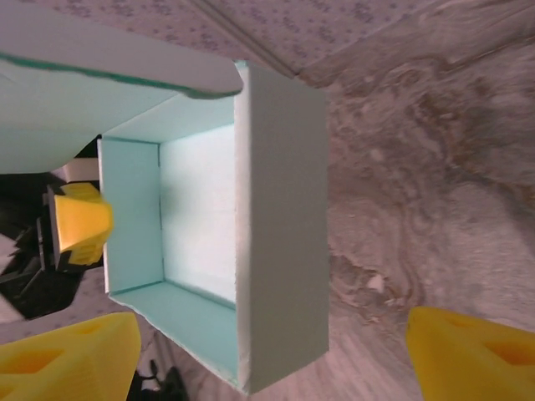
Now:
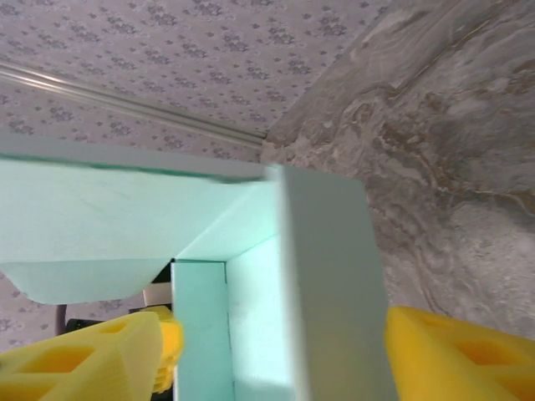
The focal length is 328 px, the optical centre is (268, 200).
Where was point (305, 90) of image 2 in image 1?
[358, 40]
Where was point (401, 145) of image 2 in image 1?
[433, 118]
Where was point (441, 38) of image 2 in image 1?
[518, 28]
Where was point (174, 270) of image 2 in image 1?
moved
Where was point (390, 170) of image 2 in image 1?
[413, 137]
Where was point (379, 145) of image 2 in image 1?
[412, 112]
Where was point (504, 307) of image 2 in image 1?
[464, 272]
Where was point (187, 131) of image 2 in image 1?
[226, 37]
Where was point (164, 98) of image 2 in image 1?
out of view
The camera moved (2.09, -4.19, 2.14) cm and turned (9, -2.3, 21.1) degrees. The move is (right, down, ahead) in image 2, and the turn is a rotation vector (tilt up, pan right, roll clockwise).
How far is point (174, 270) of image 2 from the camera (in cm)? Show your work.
In image 1: it moved, so can't triangulate
Estimated depth ≈ 21.9 cm
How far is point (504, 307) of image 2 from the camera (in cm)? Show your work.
In image 1: (464, 272)
Lens distortion: small
Corrected for the turn = (464, 272) rotated by (-9, 2.3, -21.1) degrees = (512, 246)
Disparity in y = 246 - 307 = -61 px
Pixels from centre = 246 - 200 = 46 px
Depth = (focal length * move down - pixels from centre * move ahead) / disparity = (328 * (-4.19) - 46 * 2.14) / (-61) = (-1374.32 - 98.44) / (-61) = -1472.76 / (-61) = 24.1 cm
